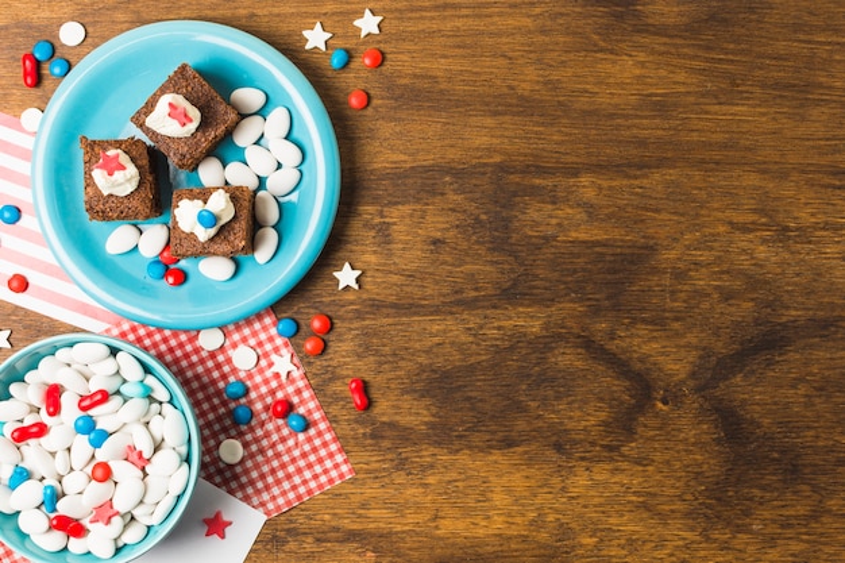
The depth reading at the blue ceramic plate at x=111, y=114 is 32.3 inches.
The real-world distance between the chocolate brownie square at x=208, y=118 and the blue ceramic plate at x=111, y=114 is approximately 2.7 inches.
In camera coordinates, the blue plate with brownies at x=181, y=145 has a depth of 31.7 inches.
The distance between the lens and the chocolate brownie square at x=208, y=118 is 31.6 inches.
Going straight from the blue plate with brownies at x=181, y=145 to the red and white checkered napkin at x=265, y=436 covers 7.8 inches.
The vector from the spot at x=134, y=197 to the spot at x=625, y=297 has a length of 12.8 inches.
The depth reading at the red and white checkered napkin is 32.9 inches.
